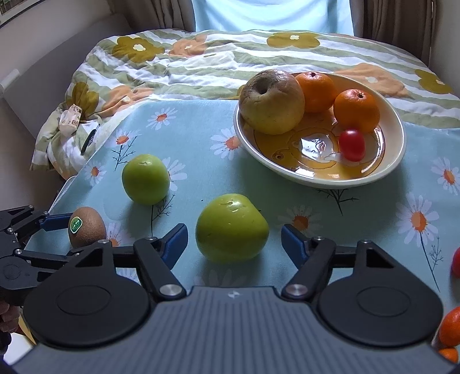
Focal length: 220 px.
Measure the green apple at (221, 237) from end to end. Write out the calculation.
True span ~ 4.7 cm
Endpoints: (201, 253), (257, 209)
Span in the image = sqrt((257 - 201)**2 + (253 - 209)**2) = 71 px
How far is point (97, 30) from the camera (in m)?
0.973
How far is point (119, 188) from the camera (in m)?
0.252
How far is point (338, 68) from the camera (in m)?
0.674
